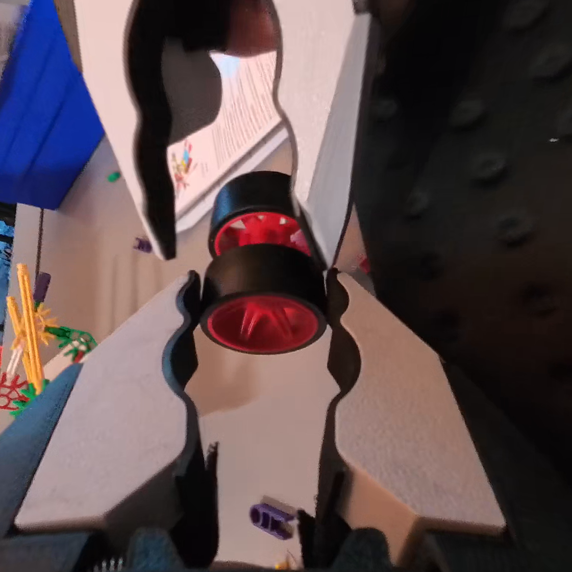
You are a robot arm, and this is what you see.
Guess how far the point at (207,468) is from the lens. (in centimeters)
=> 22.0cm
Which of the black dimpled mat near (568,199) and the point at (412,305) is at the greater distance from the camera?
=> the point at (412,305)
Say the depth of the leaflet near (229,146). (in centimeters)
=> 25.0cm
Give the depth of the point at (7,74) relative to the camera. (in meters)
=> 0.379m
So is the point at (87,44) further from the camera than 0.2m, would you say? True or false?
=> false
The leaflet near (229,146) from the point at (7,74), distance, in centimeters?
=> 27.8cm
